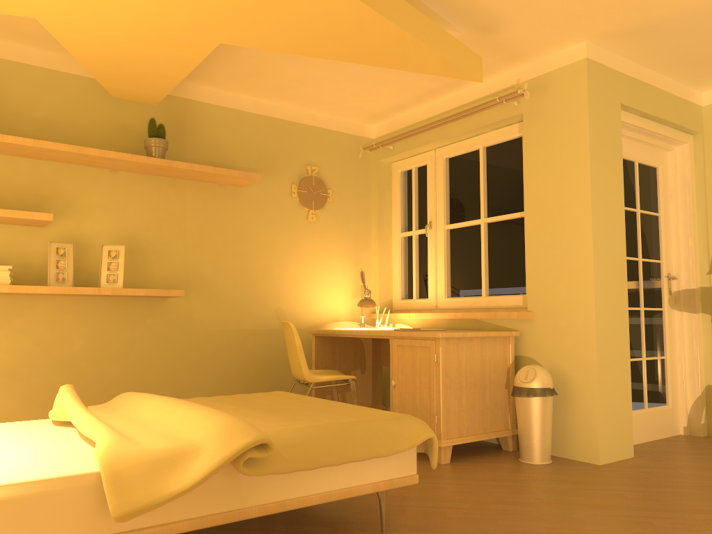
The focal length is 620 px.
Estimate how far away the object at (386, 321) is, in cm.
468.3
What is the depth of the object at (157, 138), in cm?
388.9
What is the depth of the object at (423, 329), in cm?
399.7
